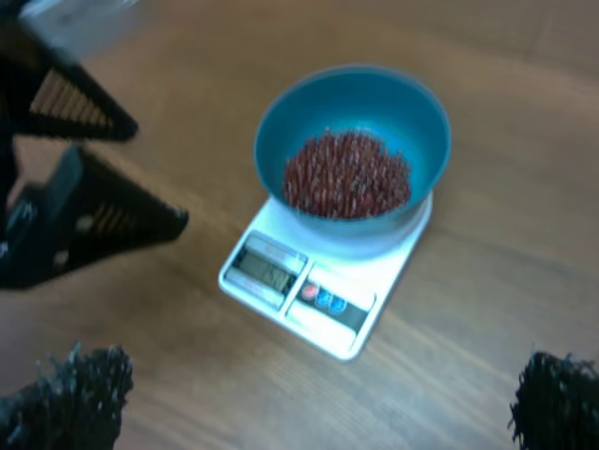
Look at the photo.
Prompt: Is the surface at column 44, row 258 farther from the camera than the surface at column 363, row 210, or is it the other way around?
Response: Of the two, the surface at column 44, row 258 and the surface at column 363, row 210, the farther is the surface at column 363, row 210.

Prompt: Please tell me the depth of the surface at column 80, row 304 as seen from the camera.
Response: The range from the camera to the surface at column 80, row 304 is 432 mm.

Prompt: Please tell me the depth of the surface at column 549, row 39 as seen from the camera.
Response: The surface at column 549, row 39 sits 502 mm from the camera.

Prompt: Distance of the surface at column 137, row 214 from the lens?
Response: The range from the camera to the surface at column 137, row 214 is 198 mm.

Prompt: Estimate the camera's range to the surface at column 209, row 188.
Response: Looking through the camera, the surface at column 209, row 188 is about 477 mm away.

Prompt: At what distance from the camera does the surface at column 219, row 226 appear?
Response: The distance between the lens and the surface at column 219, row 226 is 449 mm.

